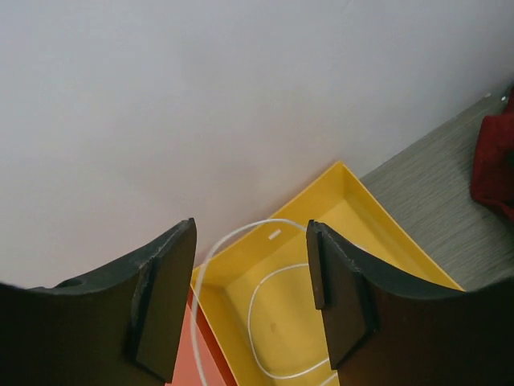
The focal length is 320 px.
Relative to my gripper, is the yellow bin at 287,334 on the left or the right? right
